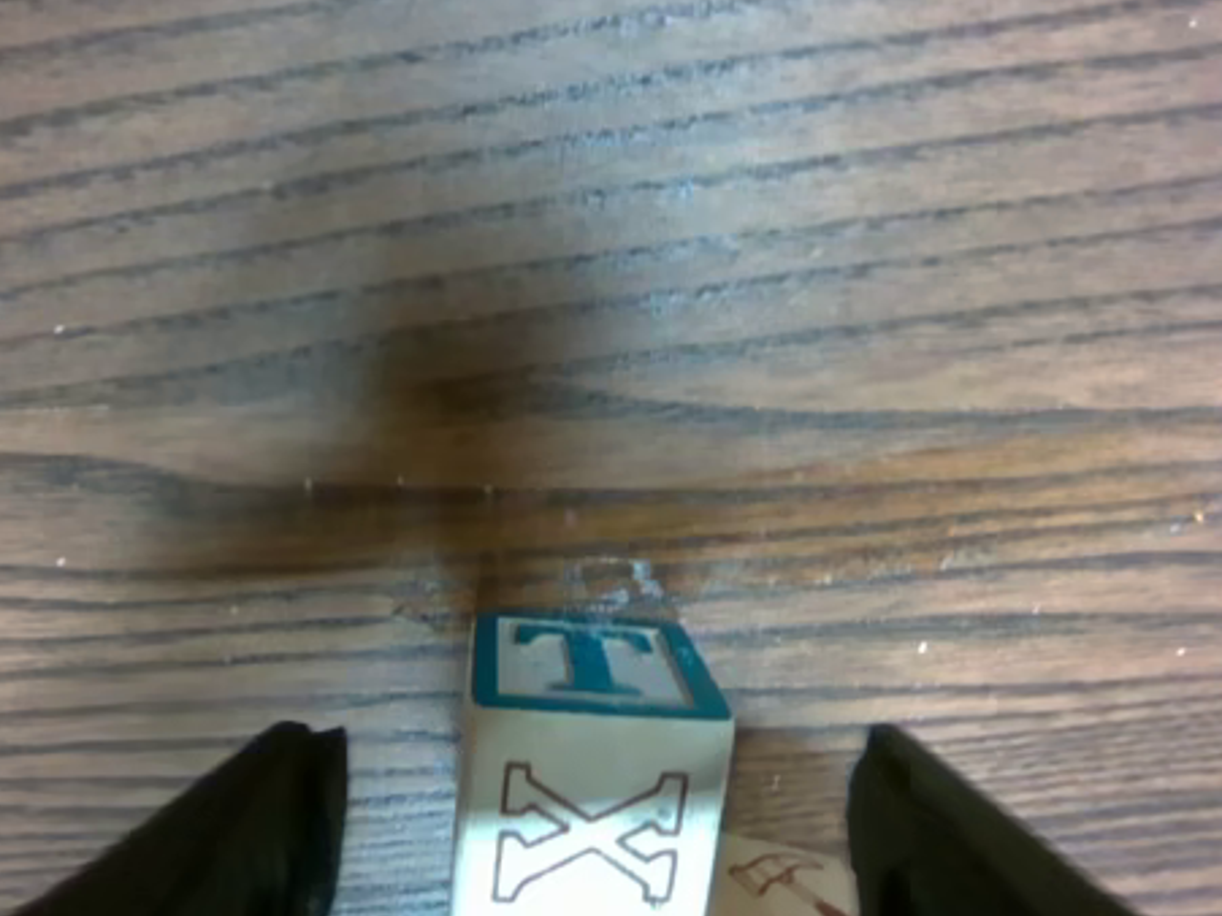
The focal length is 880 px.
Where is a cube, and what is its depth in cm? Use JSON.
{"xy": [597, 730], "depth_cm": 8.9}
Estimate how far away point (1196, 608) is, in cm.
13.2
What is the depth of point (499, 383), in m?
0.12
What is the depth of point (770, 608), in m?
0.13
